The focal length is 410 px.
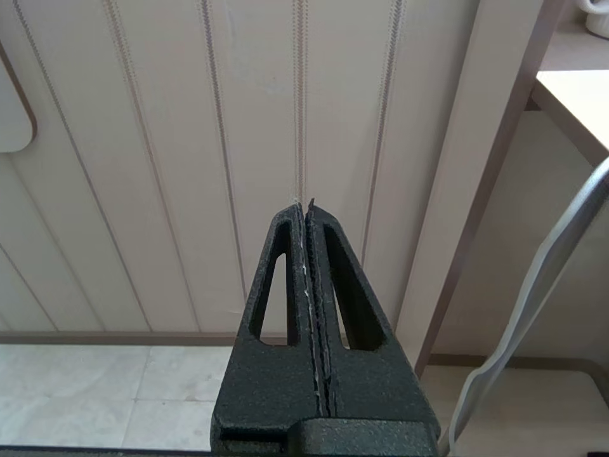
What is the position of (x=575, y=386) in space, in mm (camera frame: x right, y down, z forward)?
(578, 340, 919)

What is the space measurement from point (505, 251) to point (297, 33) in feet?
1.61

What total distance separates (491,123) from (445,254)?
206mm

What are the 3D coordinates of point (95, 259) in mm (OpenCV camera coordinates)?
(-401, 59, 750)

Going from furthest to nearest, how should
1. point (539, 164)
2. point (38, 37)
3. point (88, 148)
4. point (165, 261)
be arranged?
point (165, 261) > point (539, 164) > point (88, 148) > point (38, 37)

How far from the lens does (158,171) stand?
63.2cm

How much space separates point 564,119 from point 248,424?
36.2 cm

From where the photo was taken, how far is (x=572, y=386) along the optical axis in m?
0.92

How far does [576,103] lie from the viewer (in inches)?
13.34

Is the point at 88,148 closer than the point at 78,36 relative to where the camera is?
No

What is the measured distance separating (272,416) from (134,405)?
2.891 ft

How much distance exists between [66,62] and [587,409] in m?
1.13

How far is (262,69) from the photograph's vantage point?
538 millimetres

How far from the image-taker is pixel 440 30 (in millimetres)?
516

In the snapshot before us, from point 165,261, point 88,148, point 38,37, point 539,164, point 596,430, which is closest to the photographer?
point 38,37

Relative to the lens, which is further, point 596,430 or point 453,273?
point 596,430

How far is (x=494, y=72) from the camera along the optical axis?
0.42 m

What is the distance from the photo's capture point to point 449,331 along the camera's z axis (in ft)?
2.88

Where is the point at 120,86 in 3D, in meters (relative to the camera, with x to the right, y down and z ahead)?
(-0.253, -0.196, 0.543)

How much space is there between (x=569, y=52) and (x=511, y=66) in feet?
0.26

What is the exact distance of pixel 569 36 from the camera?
45.1cm

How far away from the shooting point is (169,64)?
0.53 m

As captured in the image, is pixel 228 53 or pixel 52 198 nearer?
pixel 228 53
